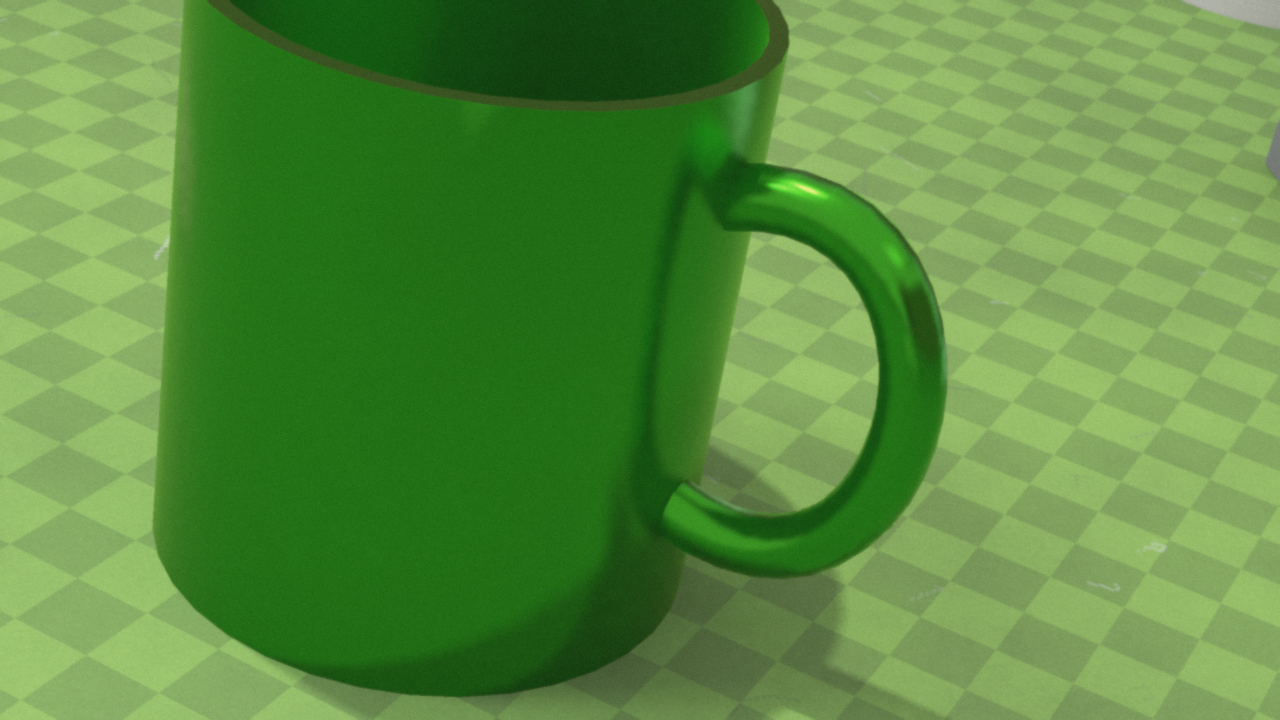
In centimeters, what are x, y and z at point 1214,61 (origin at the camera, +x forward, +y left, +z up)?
(63.6, -16.6, 8.6)

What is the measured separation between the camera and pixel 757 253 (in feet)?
1.566

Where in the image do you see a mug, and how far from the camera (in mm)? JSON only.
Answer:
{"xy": [490, 330], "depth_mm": 298}

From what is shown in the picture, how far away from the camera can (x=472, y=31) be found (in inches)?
14.39

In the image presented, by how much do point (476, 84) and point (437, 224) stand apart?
0.085 metres

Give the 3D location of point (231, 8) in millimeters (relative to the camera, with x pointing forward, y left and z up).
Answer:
(296, 55, 47)

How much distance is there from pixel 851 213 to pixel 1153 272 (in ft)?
0.712

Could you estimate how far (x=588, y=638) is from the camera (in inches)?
13.16

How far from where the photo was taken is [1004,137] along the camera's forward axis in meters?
0.559

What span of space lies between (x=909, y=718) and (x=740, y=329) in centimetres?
12.3

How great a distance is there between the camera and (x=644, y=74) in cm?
35.9

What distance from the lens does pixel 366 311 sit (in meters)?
0.297

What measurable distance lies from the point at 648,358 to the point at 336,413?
0.146 ft

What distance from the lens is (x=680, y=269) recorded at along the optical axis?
30.8 cm

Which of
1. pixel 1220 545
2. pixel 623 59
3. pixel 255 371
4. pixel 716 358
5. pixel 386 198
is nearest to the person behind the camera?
pixel 386 198

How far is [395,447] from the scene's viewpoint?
1.005 ft

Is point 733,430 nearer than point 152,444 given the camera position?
No
